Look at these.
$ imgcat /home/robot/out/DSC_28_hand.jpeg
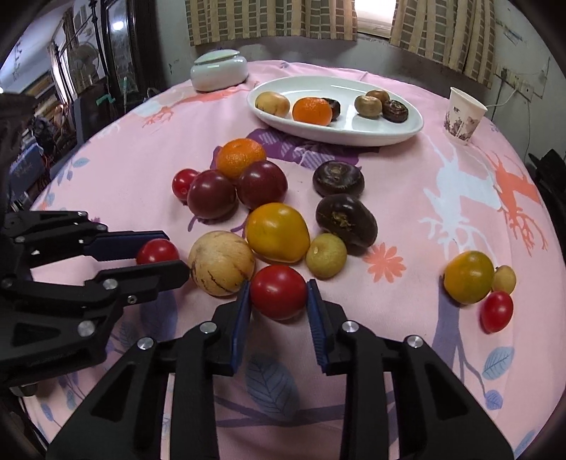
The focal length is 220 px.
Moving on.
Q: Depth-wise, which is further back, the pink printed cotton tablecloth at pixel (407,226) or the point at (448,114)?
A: The point at (448,114)
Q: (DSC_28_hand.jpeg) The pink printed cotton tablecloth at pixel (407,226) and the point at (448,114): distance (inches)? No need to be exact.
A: 10 inches
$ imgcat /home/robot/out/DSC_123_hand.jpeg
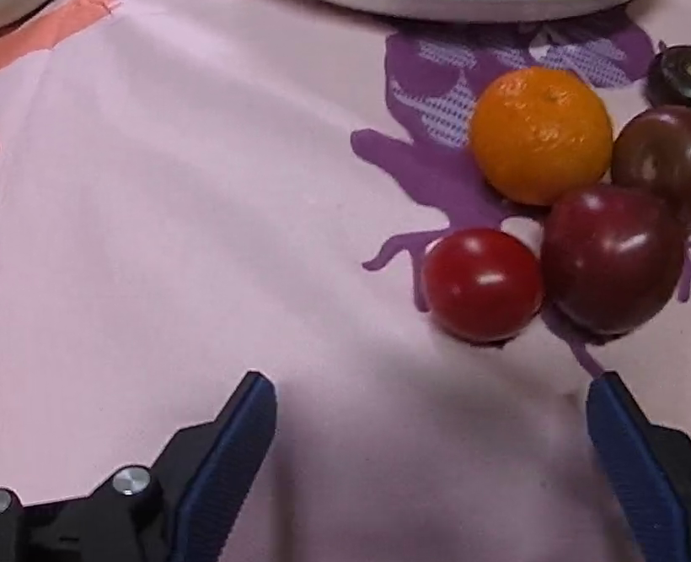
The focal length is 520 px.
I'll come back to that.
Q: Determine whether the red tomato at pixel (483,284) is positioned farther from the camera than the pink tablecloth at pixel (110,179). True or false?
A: False
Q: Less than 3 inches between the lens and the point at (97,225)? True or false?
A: False
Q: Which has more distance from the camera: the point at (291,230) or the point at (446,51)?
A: The point at (446,51)
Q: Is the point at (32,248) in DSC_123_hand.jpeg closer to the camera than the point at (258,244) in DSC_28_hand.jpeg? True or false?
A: False
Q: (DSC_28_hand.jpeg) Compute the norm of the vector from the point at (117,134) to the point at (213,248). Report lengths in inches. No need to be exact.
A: 15 inches
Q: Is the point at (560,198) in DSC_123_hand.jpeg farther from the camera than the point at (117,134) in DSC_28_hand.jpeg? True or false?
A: False
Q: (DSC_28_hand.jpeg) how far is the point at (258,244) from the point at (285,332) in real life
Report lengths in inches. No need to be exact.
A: 2 inches
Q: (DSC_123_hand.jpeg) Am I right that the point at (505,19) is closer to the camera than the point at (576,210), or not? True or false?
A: False
